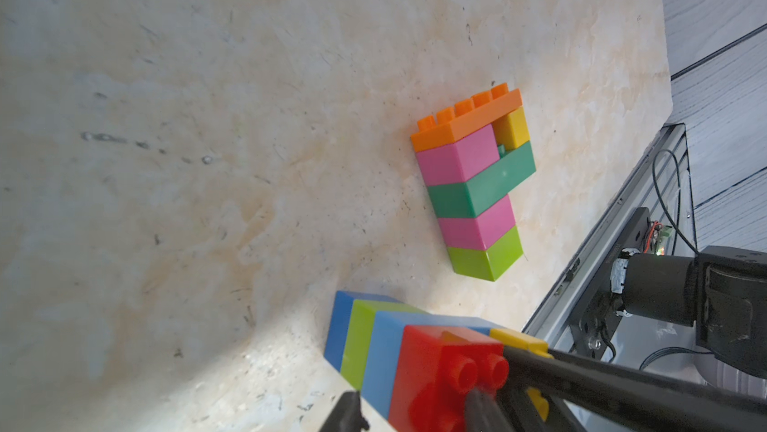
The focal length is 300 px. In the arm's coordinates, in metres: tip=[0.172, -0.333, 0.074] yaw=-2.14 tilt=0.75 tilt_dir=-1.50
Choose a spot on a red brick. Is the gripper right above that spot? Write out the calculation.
Red brick: pixel (430, 378)
Spot straight below the gripper: (404, 401)
Error right in the picture ≈ 0.001 m
Error up in the picture ≈ 0.011 m
Picture right, in the arm's axes = (cos(yaw), sin(yaw)) = (cos(-2.14), sin(-2.14)) = (-0.539, -0.842)
Picture up, in the arm's axes = (-sin(yaw), cos(yaw)) = (0.842, -0.539)
Move = error right × picture right + error up × picture up = 0.001 × (-0.539, -0.842) + 0.011 × (0.842, -0.539) = (0.009, -0.007) m
Goal = tip + move = (0.172, -0.333) + (0.009, -0.007) = (0.181, -0.340) m
Length of the move = √(0.009² + (-0.007)²) = 0.011 m
Lined up (within 0.02 m)? 0.011 < 0.02, so yes
